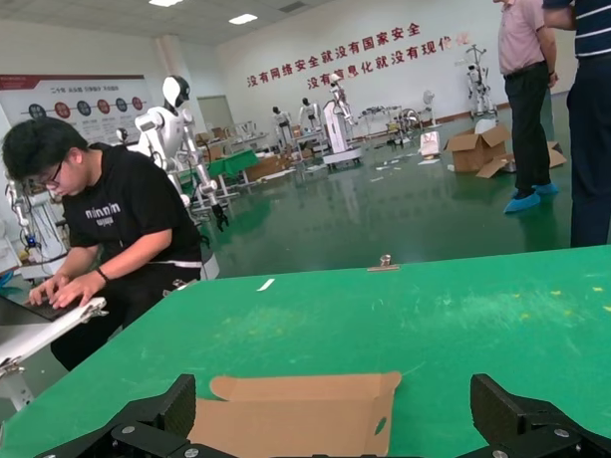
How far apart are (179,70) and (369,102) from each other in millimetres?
3533

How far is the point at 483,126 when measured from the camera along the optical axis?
13.876ft

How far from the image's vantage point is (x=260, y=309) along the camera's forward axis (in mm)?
902

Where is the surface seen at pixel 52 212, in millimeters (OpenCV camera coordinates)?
(-3899, -253, 6002)

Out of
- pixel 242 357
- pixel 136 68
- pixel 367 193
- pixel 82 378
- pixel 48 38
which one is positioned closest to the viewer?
pixel 242 357

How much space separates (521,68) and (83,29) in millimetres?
6729

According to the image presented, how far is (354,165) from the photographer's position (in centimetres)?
649.8

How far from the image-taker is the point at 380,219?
142.86 inches

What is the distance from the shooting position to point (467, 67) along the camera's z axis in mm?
6353

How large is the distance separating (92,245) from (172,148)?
131.8cm

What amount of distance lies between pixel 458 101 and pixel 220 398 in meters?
6.862

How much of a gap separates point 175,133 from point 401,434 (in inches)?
109.74

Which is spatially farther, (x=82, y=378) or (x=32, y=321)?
(x=32, y=321)

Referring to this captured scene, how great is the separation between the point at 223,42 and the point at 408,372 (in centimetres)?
803.1

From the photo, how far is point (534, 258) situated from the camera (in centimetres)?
77.7

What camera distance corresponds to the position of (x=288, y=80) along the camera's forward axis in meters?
7.044

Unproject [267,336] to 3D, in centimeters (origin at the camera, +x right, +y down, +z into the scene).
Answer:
(-7.5, 21.4, 78.2)

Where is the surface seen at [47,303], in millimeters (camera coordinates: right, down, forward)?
(-927, 267, 1398)

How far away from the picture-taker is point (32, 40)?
18.952 feet

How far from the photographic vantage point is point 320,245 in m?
3.388

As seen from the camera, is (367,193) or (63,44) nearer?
(367,193)

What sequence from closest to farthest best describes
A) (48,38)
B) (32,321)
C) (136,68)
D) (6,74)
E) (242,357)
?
(242,357) → (32,321) → (6,74) → (48,38) → (136,68)

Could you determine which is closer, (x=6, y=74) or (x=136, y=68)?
(x=6, y=74)
